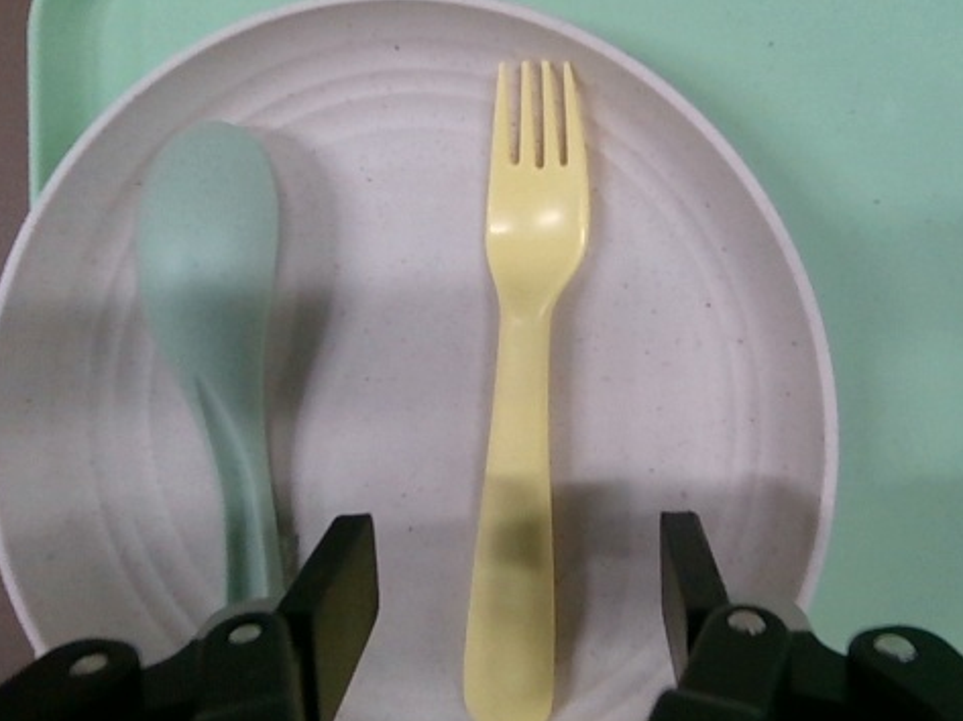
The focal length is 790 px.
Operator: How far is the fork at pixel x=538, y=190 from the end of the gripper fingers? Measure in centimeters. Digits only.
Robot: 8.0
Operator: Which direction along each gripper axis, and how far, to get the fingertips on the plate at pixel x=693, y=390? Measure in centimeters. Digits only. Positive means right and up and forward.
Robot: (+4.1, +2.5, +2.9)
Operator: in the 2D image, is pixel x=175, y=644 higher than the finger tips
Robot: no
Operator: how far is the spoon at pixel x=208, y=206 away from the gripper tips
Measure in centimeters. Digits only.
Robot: 10.4
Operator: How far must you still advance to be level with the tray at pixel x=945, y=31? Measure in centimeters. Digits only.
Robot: 3.6
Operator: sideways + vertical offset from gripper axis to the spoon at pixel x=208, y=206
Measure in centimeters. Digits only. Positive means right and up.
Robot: (-7.3, +6.9)
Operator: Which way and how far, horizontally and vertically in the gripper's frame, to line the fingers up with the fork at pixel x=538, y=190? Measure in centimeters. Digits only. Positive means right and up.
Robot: (+0.4, +7.3)
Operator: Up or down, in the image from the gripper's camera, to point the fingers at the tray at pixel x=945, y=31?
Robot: up
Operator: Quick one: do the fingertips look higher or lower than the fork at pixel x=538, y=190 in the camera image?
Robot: lower
